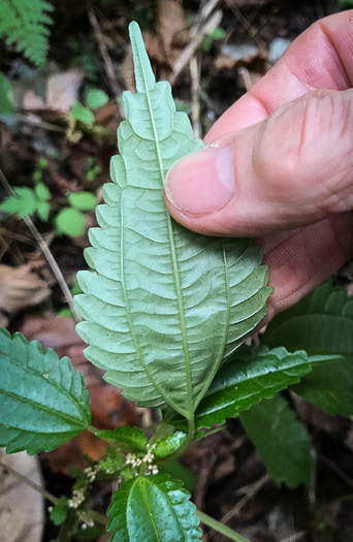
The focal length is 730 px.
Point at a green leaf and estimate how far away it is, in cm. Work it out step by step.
Location: (162, 267)
Opposite edges: (134, 23), (181, 413)
Apparent size = sqrt((181 - 134)^2 + (413 - 23)^2) = 393 px
Physical size ≈ 7.9 cm
Distance from the camera = focal length * physical size / apparent size = 730 * 7.9 / 393 = 14.7 cm
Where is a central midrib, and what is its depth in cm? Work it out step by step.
Location: (174, 258)
Opposite edges: (137, 48), (193, 413)
Apparent size = sqrt((193 - 137)^2 + (413 - 48)^2) = 369 px
Physical size ≈ 7.5 cm
Distance from the camera = focal length * physical size / apparent size = 730 * 7.5 / 369 = 14.8 cm
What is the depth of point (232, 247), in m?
0.150
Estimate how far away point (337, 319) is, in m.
0.187
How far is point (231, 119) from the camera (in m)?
0.192
